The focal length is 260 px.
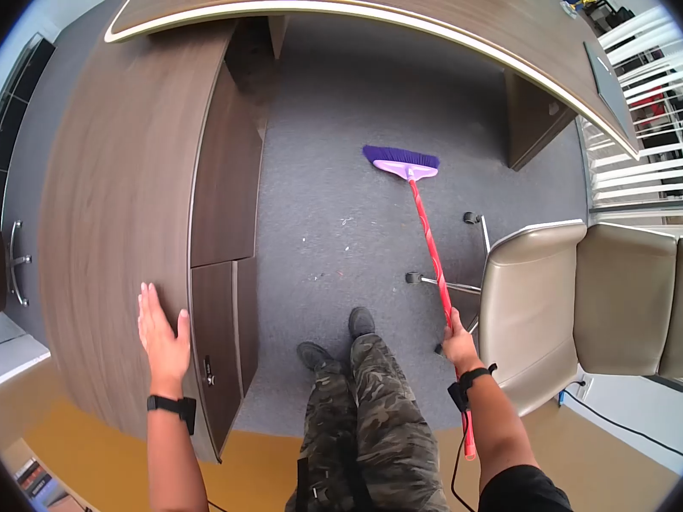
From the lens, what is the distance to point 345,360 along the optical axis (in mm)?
1066

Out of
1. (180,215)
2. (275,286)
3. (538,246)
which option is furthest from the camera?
(275,286)

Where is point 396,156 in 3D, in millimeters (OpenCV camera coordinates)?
(232, -423, 1044)

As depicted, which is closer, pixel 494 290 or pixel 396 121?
pixel 494 290

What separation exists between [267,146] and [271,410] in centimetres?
118.2

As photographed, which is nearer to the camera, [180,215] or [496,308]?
[180,215]

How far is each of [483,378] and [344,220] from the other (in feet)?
2.609

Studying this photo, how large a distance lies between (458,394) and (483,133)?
1288mm

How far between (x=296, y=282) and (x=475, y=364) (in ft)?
2.493

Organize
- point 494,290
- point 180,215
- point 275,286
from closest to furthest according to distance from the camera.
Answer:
point 180,215, point 494,290, point 275,286

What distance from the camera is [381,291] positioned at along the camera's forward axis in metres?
1.097

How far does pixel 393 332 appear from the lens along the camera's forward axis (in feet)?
3.647

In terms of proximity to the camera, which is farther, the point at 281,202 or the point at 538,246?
the point at 281,202

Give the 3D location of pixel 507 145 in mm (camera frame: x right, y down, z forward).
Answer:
(937, -625, 1171)

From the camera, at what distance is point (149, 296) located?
356 millimetres

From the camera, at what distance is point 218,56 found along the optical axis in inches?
15.12

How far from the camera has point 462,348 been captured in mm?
486

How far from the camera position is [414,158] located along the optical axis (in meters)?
1.043

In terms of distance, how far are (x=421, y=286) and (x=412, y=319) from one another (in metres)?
0.155

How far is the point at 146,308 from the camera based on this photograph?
1.138ft

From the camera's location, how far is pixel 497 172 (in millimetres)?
1139

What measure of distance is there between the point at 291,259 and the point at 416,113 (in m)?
0.918

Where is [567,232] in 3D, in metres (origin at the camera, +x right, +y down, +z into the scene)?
(0.603, -0.060, 0.506)
